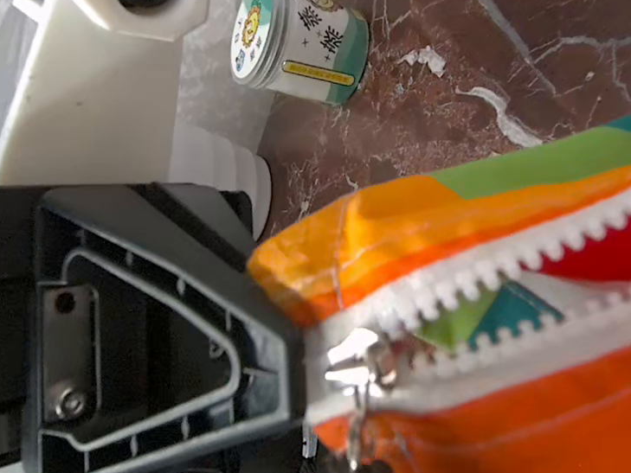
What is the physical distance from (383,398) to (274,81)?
37.5 centimetres

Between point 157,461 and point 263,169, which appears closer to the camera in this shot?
point 157,461

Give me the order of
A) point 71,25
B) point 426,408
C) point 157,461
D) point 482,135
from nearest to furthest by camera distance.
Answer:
1. point 426,408
2. point 157,461
3. point 71,25
4. point 482,135

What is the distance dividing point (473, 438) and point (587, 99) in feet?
0.755

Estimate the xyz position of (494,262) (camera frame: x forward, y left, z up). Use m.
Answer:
(0.091, -0.028, -0.003)

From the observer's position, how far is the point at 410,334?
0.097 metres

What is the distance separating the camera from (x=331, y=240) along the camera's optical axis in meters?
0.111

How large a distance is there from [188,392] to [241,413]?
38 millimetres

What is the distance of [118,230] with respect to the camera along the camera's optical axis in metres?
0.130

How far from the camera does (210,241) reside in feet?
0.455

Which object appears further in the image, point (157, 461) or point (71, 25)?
point (71, 25)

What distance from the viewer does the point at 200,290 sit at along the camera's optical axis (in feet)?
0.403

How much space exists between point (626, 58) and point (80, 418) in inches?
10.23

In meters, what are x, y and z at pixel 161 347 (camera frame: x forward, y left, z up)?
(0.151, 0.037, -0.024)

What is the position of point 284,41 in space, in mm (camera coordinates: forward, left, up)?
(423, 23, 137)

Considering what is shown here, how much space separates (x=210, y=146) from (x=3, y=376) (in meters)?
0.419

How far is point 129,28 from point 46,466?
0.099m

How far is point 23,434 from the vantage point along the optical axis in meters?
0.150

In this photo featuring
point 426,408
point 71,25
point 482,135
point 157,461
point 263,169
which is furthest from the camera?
point 263,169

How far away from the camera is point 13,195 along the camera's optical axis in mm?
139

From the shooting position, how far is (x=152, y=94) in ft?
0.552

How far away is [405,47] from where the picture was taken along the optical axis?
0.411m

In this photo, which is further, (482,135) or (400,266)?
(482,135)
